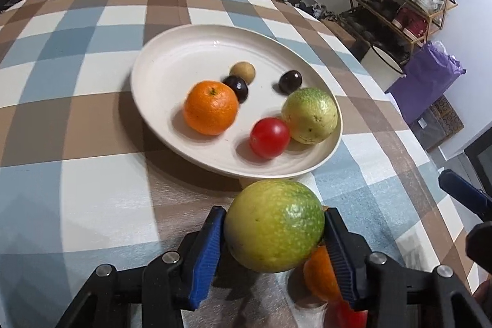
From the tomato at (269, 138), in which camera directions and by how much does the plate at (186, 55) lie? Left/right, up/down, forward/back please.
Answer: 4.1 inches to the left, 4.2 inches up and 2.2 inches forward
Is the tomato at (269, 138) too wide to go between the gripper's fingers at their full opening of 0.8 inches?
Answer: yes
where is the orange at (211, 104) relative to the plate at (186, 55) in camera left/right, up/down, forward/back terms?
Answer: 2.2 inches to the right, 3.1 inches down and 2.8 inches back
